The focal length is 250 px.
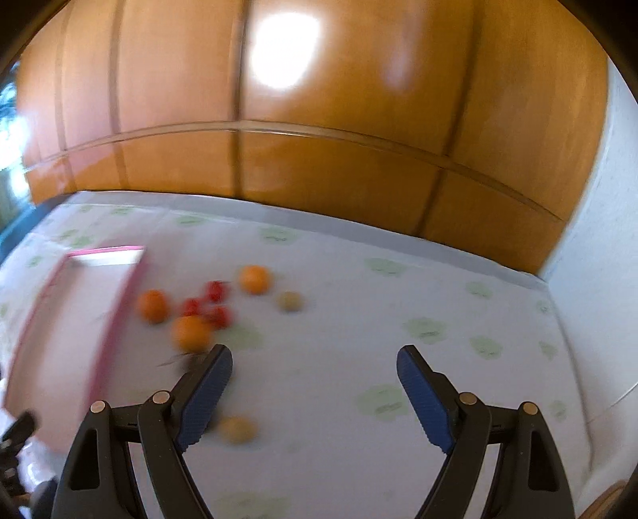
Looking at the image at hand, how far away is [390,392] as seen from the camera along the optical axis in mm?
229

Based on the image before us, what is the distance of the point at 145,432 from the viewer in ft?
0.159

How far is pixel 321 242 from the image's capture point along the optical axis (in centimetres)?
39.2

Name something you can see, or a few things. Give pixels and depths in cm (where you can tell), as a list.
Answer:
- pink tray (60, 339)
- oranges (190, 333): 21.3 cm
- dark fruit (191, 363)

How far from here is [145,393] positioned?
0.606ft

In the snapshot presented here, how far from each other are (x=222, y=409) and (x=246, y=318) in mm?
111

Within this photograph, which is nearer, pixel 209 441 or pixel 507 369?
pixel 209 441

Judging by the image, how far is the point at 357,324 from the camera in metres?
0.288

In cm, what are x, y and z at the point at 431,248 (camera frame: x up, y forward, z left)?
(6.0, 42.7, -22.4)

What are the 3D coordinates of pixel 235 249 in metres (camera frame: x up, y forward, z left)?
(0.045, 0.356, 0.119)

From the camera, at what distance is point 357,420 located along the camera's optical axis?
0.672ft

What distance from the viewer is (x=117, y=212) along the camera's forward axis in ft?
1.325

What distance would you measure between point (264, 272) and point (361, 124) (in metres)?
0.291

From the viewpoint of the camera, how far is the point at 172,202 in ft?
1.449

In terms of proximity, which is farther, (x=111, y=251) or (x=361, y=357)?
(x=111, y=251)

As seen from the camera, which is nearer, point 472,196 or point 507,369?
point 507,369

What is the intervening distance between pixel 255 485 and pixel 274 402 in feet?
0.281

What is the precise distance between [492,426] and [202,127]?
56.3cm
